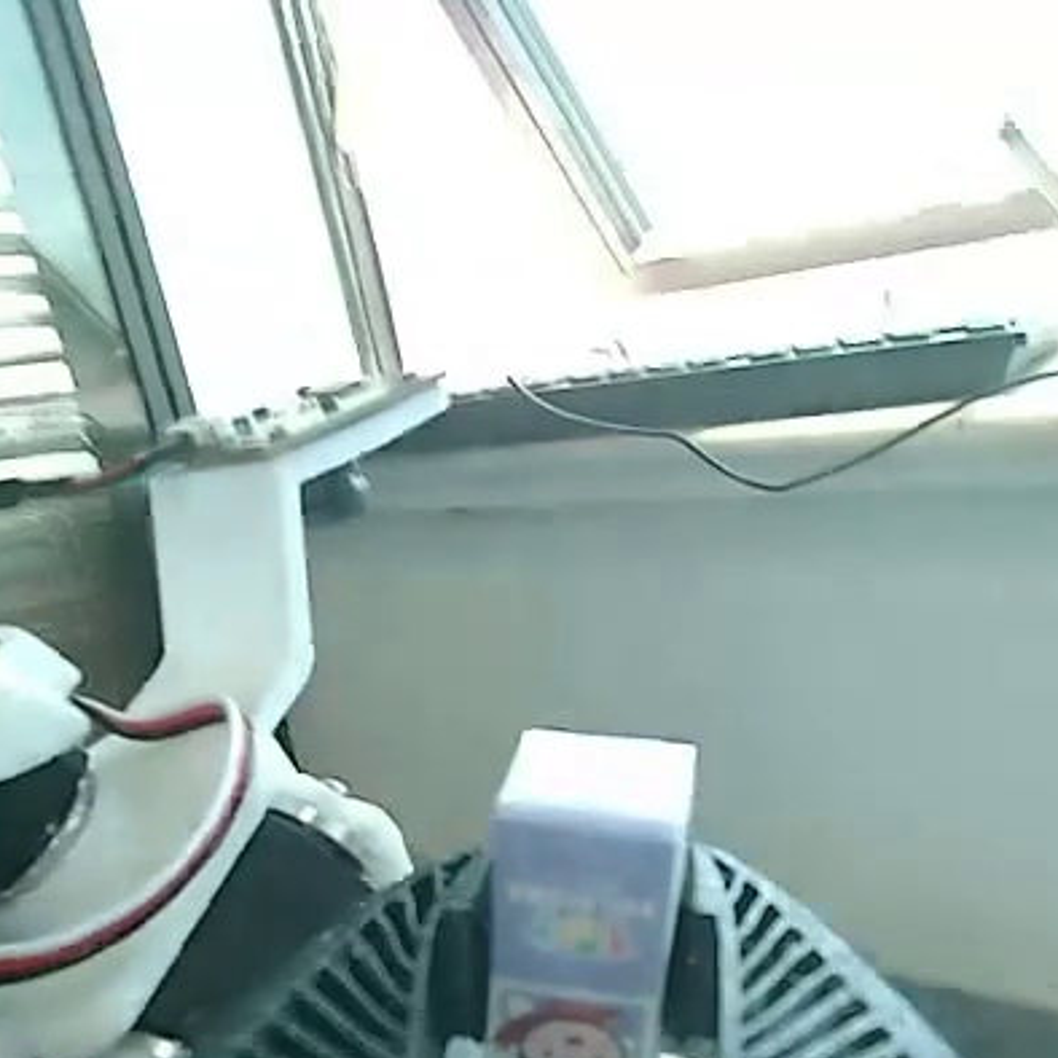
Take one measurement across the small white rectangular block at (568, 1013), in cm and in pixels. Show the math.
Actual size ≈ 1.7 cm
Edges: (486, 1007), (662, 1021)
Size in the image = √((662 − 486)² + (1021 − 1007)²) = 177 px
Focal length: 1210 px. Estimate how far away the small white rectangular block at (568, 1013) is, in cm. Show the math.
Distance from the camera = focal length × actual size / size in the image = 1210 × 1.7 / 177 = 11.6 cm
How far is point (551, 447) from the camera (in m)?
0.543
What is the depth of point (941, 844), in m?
0.541
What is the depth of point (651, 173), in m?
0.971
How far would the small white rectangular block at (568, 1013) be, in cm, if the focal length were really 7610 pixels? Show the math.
Distance from the camera = focal length × actual size / size in the image = 7610 × 1.7 / 177 = 73.1 cm
